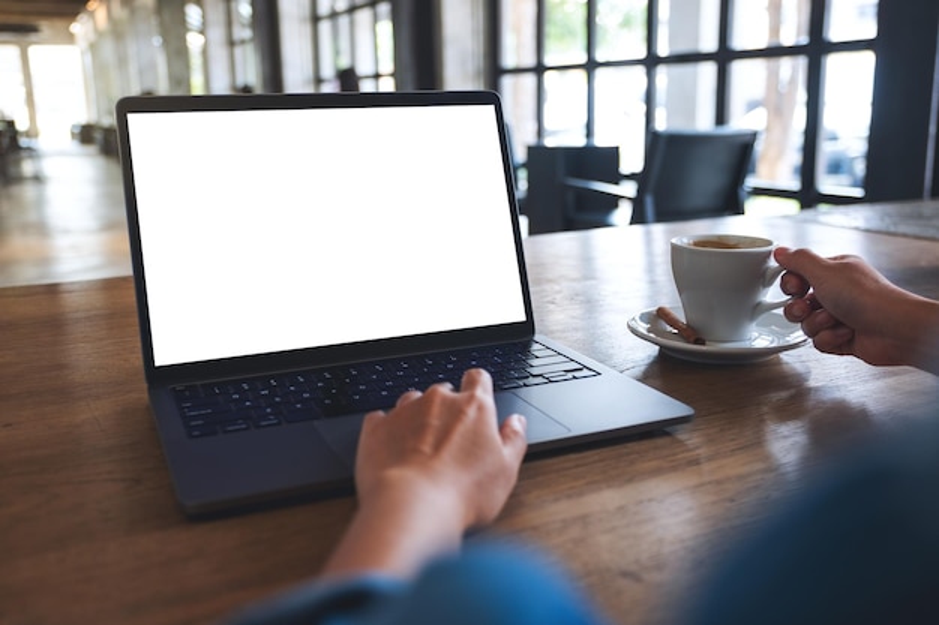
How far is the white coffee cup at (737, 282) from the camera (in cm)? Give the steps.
Edges: (679, 298), (789, 299)
Real span: about 10.5 cm
Span in the image = sqrt((789 - 679)^2 + (299 - 298)^2) = 110 px
Focal length: about 870 px
Distance = focal length * real span / span in the image = 870 * 10.5 / 110 = 83.0 cm
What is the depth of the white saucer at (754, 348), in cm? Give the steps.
Edges: (632, 334), (809, 339)
Real span: about 17.0 cm
Span in the image = sqrt((809 - 632)^2 + (339 - 334)^2) = 177 px
Distance = focal length * real span / span in the image = 870 * 17.0 / 177 = 83.6 cm
